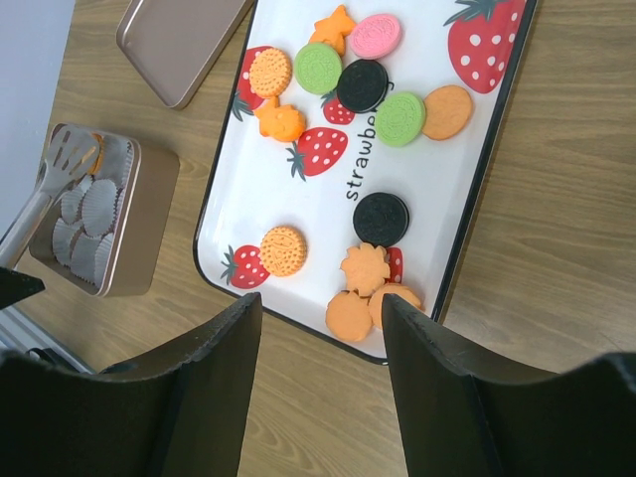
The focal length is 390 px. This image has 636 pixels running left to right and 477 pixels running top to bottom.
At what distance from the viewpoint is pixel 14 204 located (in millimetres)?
654

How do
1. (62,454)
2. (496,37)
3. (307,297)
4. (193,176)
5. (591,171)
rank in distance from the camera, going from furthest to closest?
(193,176) > (307,297) > (496,37) > (591,171) > (62,454)

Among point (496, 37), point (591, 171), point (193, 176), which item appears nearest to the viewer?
point (591, 171)

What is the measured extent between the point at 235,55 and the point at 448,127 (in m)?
0.262

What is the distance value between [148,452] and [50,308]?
65.6 centimetres

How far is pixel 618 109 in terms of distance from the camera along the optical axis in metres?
0.257

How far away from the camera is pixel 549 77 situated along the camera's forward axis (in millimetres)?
278

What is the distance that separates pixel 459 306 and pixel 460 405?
25.0 centimetres

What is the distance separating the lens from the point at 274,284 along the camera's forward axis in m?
0.379

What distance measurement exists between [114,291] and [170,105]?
22.7 centimetres

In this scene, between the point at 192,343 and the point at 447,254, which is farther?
the point at 447,254

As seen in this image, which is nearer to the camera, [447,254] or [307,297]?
[447,254]

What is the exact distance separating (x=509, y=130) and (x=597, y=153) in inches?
2.34

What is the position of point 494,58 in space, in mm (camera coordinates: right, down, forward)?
(130, -138, 291)

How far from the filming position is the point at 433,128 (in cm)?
30.5

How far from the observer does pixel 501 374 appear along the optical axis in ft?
0.219

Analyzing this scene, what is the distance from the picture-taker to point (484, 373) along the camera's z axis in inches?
2.66

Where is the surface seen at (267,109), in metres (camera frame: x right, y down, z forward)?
(-0.054, -0.130, 0.384)

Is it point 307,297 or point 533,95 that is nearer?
point 533,95

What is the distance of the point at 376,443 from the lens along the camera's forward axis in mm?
325

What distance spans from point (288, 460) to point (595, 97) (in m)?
0.390

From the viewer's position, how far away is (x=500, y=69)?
0.285 meters

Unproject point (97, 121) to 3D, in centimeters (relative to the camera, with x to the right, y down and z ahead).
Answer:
(-32.1, -17.1, 55.0)
